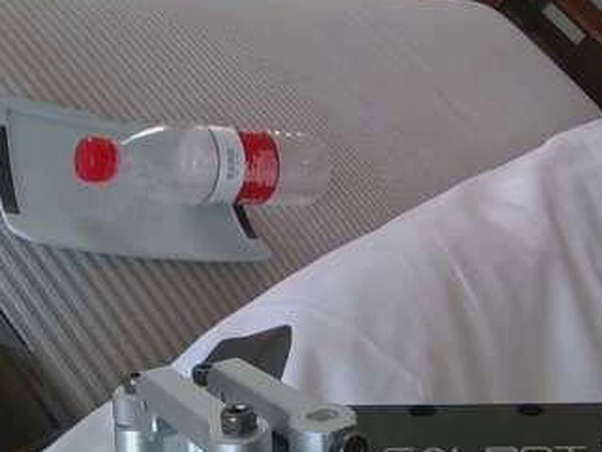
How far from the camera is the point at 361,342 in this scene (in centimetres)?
32.9

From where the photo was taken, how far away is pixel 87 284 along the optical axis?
0.511m

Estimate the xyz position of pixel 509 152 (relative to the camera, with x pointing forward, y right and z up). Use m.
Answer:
(1.065, 0.308, 0.108)

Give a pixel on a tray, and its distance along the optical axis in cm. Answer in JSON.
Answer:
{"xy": [45, 203], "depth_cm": 52.9}

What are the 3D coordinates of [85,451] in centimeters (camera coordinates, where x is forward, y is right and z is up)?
(26.3, -6.9, -7.3)

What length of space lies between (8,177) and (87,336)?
127mm

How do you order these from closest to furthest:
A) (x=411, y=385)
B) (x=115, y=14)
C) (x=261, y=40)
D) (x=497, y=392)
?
1. (x=411, y=385)
2. (x=497, y=392)
3. (x=115, y=14)
4. (x=261, y=40)

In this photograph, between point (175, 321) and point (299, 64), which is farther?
point (299, 64)

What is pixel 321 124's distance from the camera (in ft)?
2.716

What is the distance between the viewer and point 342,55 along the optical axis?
983mm

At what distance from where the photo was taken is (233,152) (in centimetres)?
58.8

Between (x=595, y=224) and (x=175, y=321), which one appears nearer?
(x=175, y=321)

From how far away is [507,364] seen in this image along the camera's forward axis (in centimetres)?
37.6

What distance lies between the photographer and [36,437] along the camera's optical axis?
0.289 meters

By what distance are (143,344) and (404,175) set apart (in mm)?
430

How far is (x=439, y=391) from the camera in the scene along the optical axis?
1.068 feet

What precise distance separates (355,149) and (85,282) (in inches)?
15.58

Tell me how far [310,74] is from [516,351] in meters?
0.574
